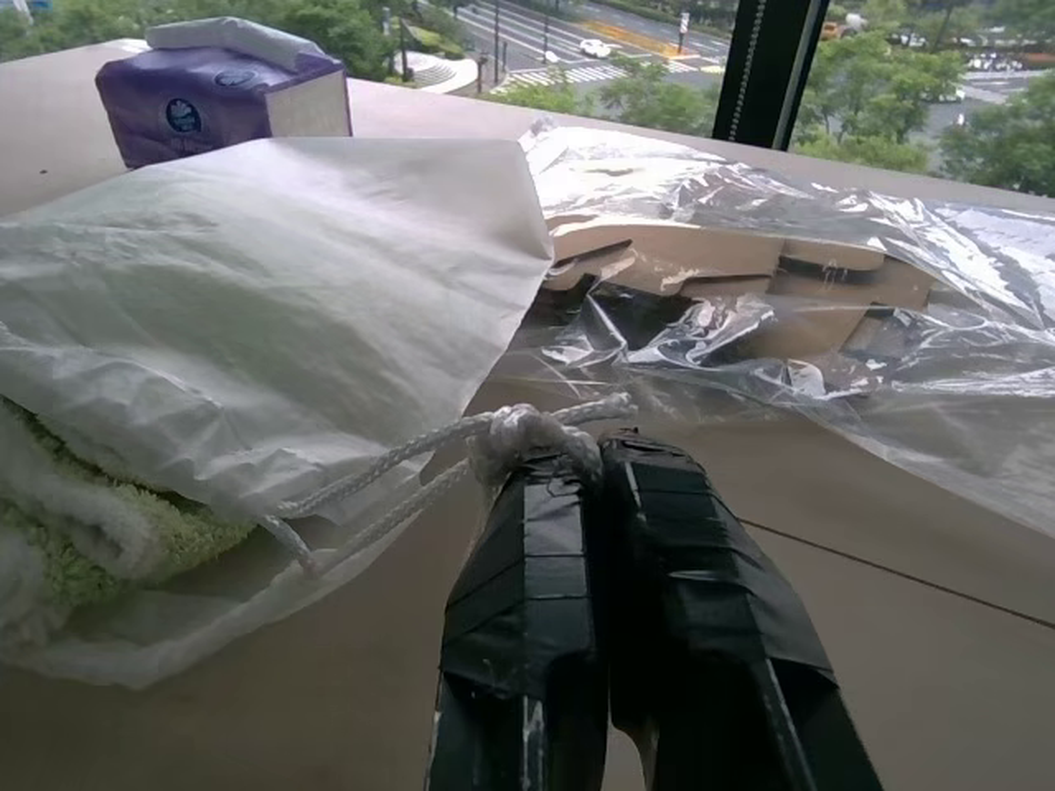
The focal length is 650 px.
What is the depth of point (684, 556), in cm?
6.5
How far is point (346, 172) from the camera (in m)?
0.24
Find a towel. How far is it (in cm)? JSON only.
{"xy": [89, 534], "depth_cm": 13.1}
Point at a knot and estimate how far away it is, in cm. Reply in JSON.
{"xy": [521, 429], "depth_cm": 9.0}
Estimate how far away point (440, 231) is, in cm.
23.1
